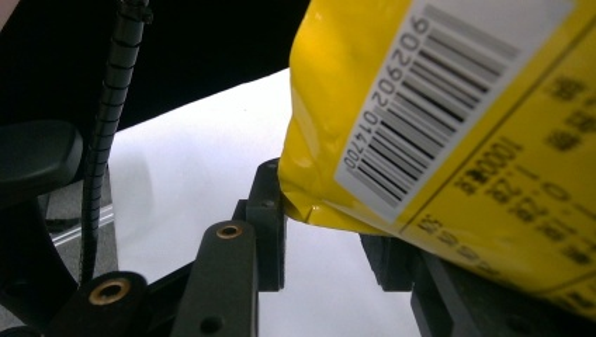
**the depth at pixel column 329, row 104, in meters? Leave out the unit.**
0.063

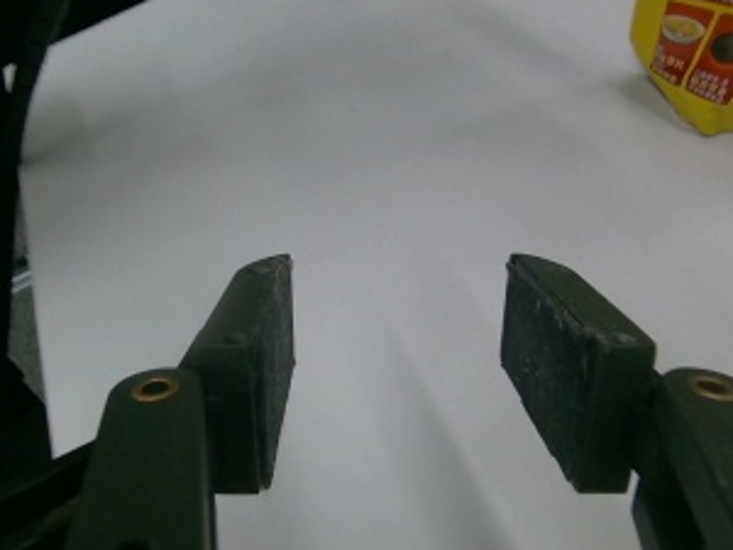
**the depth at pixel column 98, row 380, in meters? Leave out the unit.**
0.191

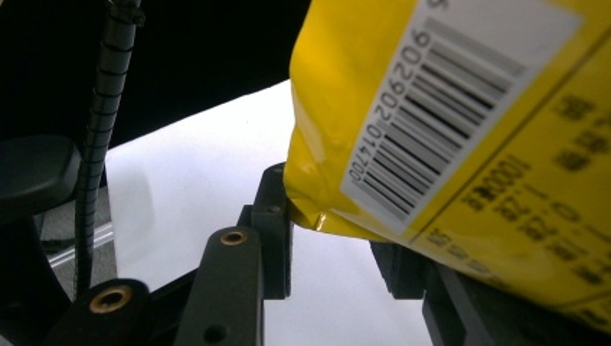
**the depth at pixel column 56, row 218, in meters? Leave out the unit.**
1.238

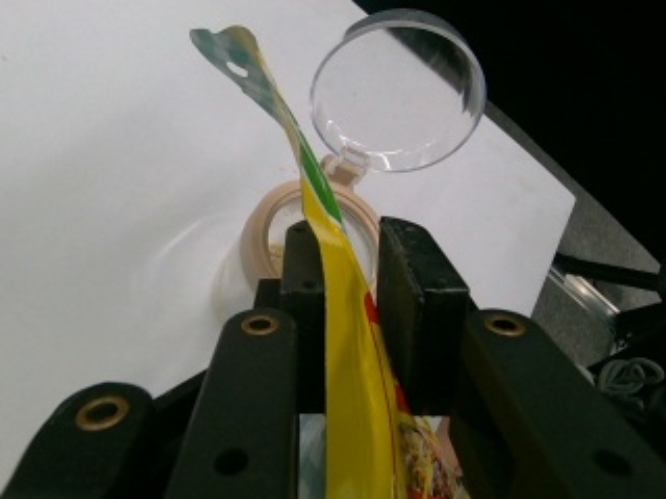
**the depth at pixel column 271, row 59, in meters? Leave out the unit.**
0.387

